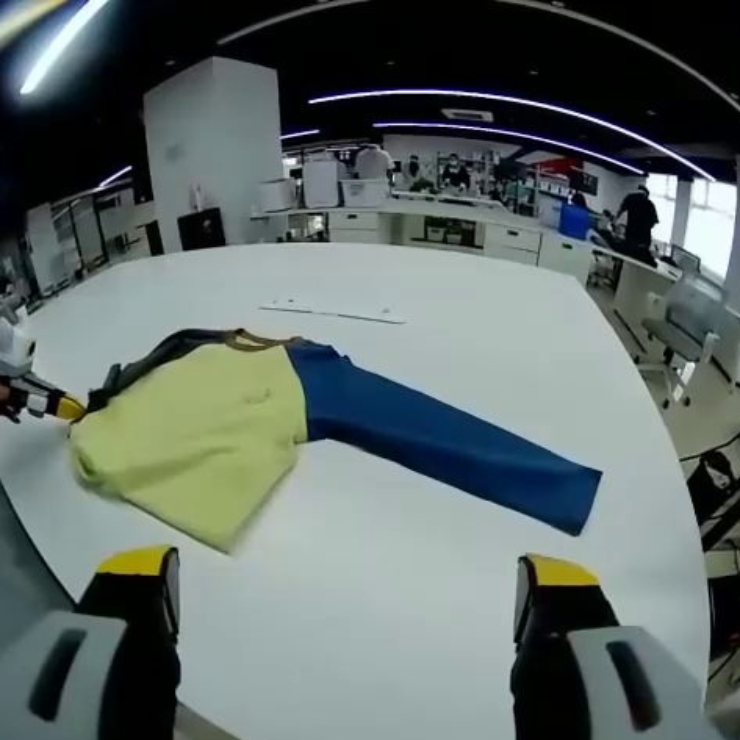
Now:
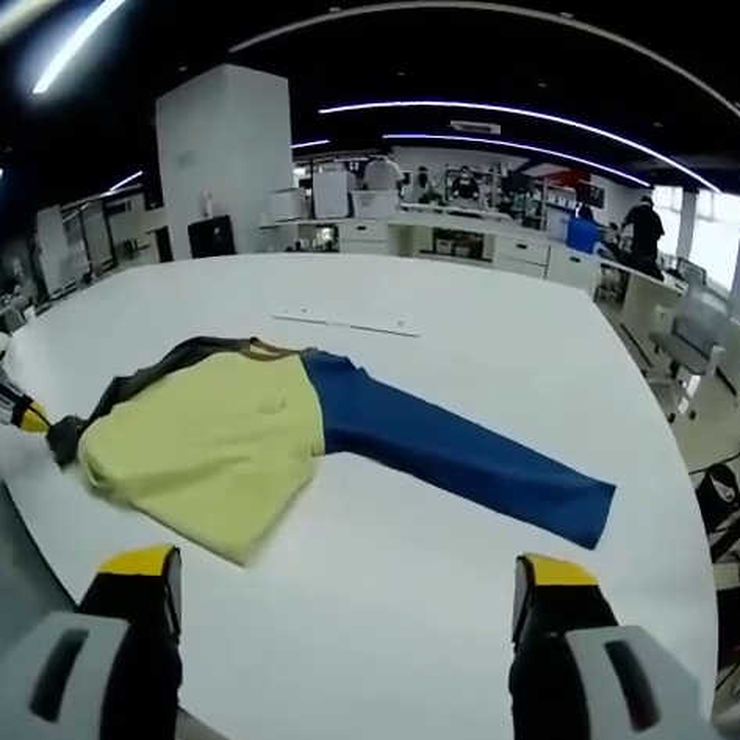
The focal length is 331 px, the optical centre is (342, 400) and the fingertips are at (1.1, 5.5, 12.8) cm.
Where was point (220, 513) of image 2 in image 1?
[206, 503]
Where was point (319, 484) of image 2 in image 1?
[302, 471]
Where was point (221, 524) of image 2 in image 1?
[208, 514]
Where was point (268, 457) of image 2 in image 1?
[252, 446]
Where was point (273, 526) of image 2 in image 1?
[258, 514]
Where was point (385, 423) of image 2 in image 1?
[368, 410]
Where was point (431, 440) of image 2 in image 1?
[413, 427]
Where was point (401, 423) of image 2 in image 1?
[383, 410]
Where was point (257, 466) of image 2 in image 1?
[242, 456]
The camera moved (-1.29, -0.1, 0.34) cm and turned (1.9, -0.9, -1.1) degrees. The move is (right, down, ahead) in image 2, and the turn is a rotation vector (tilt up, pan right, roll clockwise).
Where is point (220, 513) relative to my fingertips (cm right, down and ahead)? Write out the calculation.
Match in image 1: (206, 503)
Lens distortion: too large to triangulate
Depth by eye ~ 26.9 cm
Right of the camera ~ -10.9 cm
Down from the camera ~ 10.1 cm
From the fingertips = (right, down, depth) - fingertips = (-10.9, 10.1, 26.9) - (1.1, 5.5, 12.8) = (-12.0, 4.6, 14.1) cm
Between the fingers? no
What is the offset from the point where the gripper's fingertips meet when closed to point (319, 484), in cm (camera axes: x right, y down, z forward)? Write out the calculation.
Match in image 1: (302, 471)
Lens distortion: too large to triangulate
Depth by eye ~ 30.5 cm
Right of the camera ~ -2.1 cm
Down from the camera ~ 7.9 cm
From the fingertips = (right, down, depth) - fingertips = (-2.1, 7.9, 30.5) - (1.1, 5.5, 12.8) = (-3.2, 2.4, 17.7) cm
Between the fingers? no
